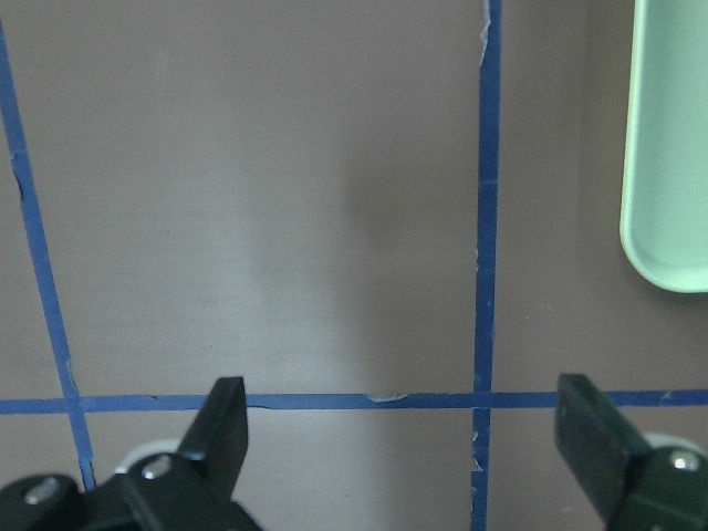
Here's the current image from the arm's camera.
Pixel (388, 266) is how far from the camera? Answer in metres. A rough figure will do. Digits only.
0.27
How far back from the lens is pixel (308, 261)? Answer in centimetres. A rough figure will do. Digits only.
27
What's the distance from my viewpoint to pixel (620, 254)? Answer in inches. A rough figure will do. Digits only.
10
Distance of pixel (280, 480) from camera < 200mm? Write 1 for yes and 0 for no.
0
